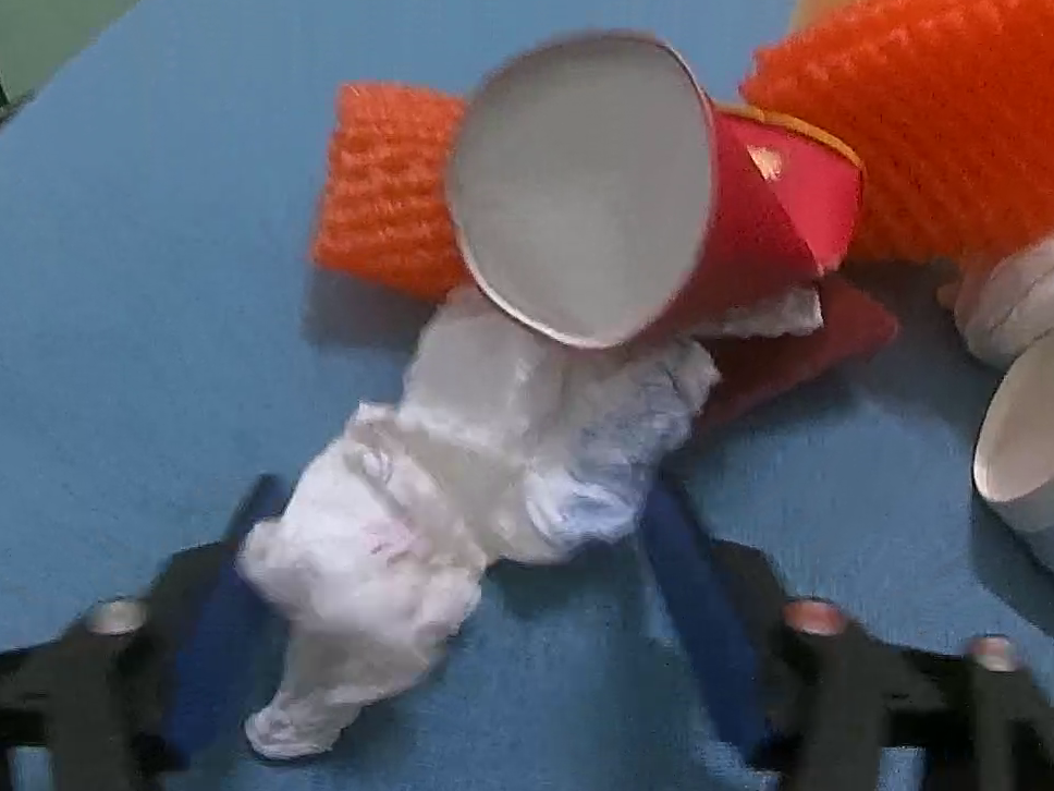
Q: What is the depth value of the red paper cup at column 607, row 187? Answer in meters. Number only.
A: 0.099
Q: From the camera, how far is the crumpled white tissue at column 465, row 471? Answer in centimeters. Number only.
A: 11.2
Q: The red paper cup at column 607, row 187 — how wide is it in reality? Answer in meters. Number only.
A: 0.044
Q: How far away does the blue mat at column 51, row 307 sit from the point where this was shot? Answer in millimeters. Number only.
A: 167
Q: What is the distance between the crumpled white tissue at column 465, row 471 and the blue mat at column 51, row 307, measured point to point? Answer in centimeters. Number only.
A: 13.6
